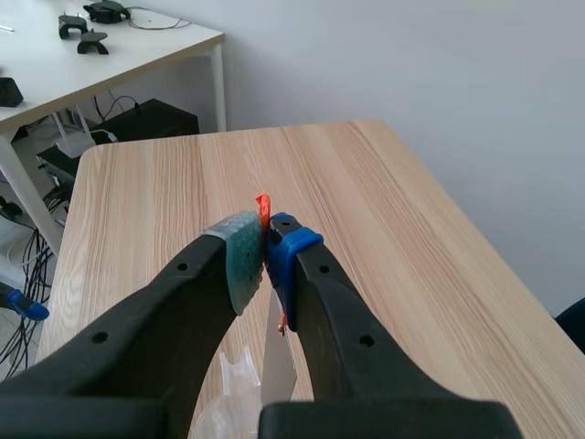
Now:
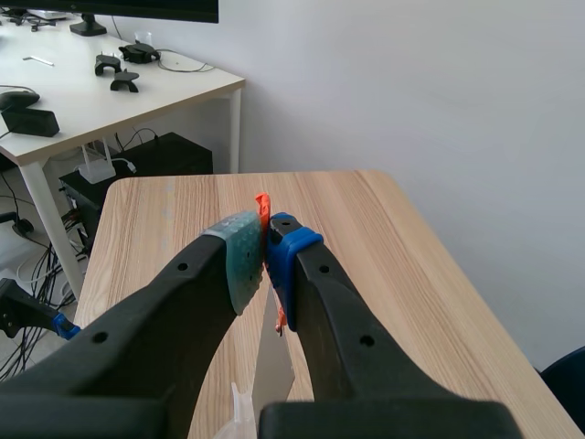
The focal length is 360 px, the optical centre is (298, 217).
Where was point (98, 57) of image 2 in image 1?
[60, 17]
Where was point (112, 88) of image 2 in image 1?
[80, 51]
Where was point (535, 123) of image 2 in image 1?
[542, 53]
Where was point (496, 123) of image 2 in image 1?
[499, 57]
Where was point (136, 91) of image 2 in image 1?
[106, 52]
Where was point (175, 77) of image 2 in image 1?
[148, 35]
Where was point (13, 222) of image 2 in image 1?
[0, 206]
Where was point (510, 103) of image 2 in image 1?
[514, 33]
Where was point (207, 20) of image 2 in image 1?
out of view
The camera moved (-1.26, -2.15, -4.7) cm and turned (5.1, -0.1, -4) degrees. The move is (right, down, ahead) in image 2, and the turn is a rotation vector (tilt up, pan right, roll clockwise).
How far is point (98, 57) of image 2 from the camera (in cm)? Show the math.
Match in image 1: (60, 17)
Lens distortion: small
Without the rotation = (60, 17) rotated by (-5.1, 0.1, 4) degrees = (84, 42)
Disparity in y = 42 - 57 = -15 px
Pixels from centre = 42 - 217 = -175 px
Depth = (focal length * move down - pixels from centre * move ahead) / disparity = (360 * (-2.15) - (-175) * (-4.7)) / (-15) = (-774 - 822.5) / (-15) = -1596.5 / (-15) = 106.4 cm
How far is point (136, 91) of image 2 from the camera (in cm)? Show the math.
Match in image 1: (106, 52)
Lens distortion: small
Without the rotation = (106, 52) rotated by (-5.1, 0.1, 4) degrees = (124, 77)
Disparity in y = 77 - 91 = -14 px
Pixels from centre = 77 - 217 = -140 px
Depth = (focal length * move down - pixels from centre * move ahead) / disparity = (360 * (-2.15) - (-140) * (-4.7)) / (-14) = (-774 - 658) / (-14) = -1432 / (-14) = 102.3 cm
